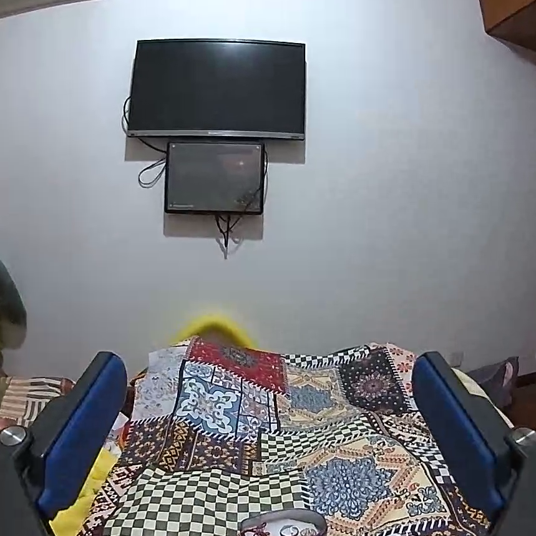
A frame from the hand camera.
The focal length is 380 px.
Would you say the smaller monitor is wider than 570 mm?
Answer:
no
Which way does the television have to go in the picture to reach the smaller monitor? Up or down?
Answer:
down
